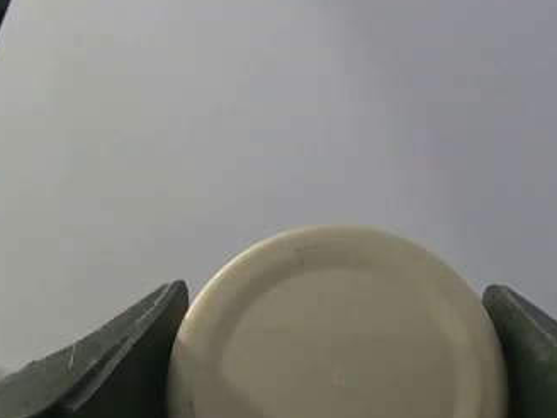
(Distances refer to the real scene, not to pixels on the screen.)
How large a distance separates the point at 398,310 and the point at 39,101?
776 mm

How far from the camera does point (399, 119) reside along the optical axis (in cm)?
72.1

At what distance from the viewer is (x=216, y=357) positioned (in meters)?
0.116

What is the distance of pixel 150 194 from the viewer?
0.801 meters

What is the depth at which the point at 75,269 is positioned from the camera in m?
0.839

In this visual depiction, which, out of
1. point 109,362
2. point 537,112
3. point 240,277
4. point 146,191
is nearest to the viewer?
point 109,362

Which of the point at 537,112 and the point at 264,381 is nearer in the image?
the point at 264,381

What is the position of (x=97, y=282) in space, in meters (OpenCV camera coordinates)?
(-0.218, 0.090, 0.835)

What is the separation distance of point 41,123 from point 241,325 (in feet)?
2.505

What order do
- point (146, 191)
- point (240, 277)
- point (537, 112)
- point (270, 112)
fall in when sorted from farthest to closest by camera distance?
point (146, 191) > point (270, 112) > point (537, 112) > point (240, 277)

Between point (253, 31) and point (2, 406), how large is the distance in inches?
27.44

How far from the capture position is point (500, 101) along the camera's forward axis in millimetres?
693

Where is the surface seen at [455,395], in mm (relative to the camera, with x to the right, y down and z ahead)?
(30, 31, 109)

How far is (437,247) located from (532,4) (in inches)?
10.85

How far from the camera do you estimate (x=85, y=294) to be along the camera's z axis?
0.841 m

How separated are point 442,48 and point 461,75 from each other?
35mm

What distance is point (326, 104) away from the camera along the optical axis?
73.7 cm

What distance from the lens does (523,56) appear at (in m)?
0.680

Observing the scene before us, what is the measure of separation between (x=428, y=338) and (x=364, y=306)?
0.041 ft

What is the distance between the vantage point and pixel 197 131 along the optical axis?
0.776 metres

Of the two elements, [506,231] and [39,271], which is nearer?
[506,231]

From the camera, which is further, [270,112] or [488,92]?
[270,112]

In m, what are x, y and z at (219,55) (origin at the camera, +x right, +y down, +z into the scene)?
(-0.064, -0.171, 0.757)
